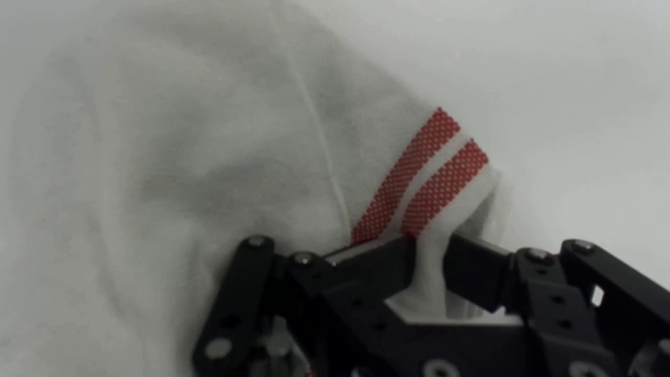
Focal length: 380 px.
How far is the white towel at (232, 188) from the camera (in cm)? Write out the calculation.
True size ≈ 16.7 cm
Endpoints: (10, 188), (493, 188)
Apparent size = 493 − 10 = 483 px
Distance = focal length × true size ÷ apparent size = 380 × 16.7 ÷ 483 = 13.1 cm
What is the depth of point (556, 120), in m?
0.170
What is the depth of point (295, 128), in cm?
14.1
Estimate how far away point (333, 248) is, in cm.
14.2
